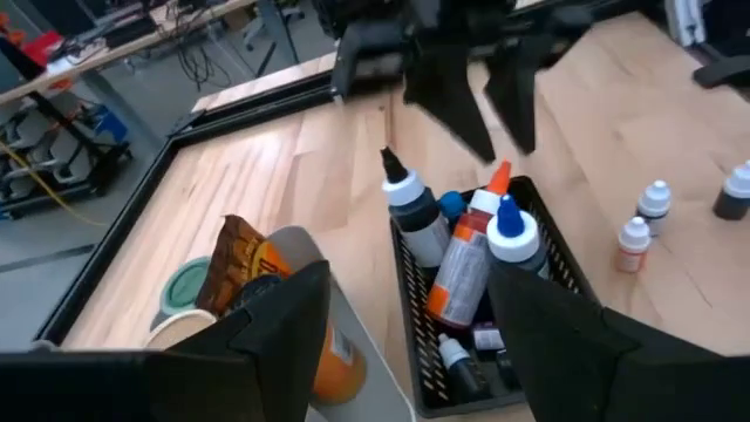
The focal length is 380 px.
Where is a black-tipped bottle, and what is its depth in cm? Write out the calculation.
Position in the image: (413, 204)
Endpoints: (394, 219), (433, 199)
Apparent span = sqrt((433 - 394)^2 + (219 - 199)^2) = 44 px
Actual span: about 3.2 cm
Depth = focal length * actual span / apparent span = 380 * 3.2 / 44 = 27.6 cm
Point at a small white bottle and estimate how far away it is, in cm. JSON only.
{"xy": [634, 238], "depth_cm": 24.6}
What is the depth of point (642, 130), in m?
0.35
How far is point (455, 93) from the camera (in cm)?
24.4
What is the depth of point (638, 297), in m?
0.26
